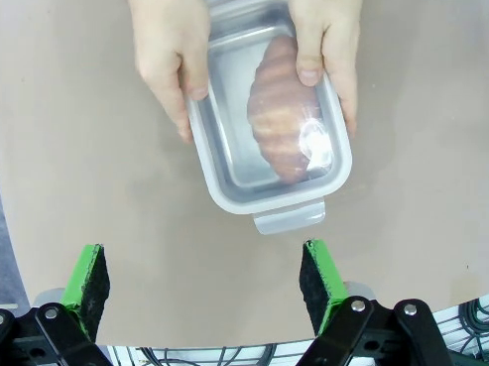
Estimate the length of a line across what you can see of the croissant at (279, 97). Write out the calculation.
Real size: about 12.8 cm
Edge pixels: (265, 51), (304, 176)
Size in pixels = sqrt((304 - 265)^2 + (176 - 51)^2) = 131 px
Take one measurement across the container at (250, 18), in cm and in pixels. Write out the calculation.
Real size: about 13.2 cm
Edge pixels: (190, 122), (331, 85)
Size in pixels = sqrt((331 - 190)^2 + (122 - 85)^2) = 146 px
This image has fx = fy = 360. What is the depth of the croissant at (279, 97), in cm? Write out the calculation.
Distance from the camera = focal length * real size / size in pixels = 360 * 12.8 / 131 = 35.2 cm
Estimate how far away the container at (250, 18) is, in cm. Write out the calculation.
Distance from the camera = focal length * real size / size in pixels = 360 * 13.2 / 146 = 32.5 cm
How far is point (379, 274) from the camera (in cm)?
35.5
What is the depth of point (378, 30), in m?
0.34
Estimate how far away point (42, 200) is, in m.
0.45
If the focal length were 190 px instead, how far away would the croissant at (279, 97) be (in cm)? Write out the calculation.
Distance from the camera = focal length * real size / size in pixels = 190 * 12.8 / 131 = 18.6 cm
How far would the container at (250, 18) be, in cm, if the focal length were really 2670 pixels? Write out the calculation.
Distance from the camera = focal length * real size / size in pixels = 2670 * 13.2 / 146 = 241.4 cm
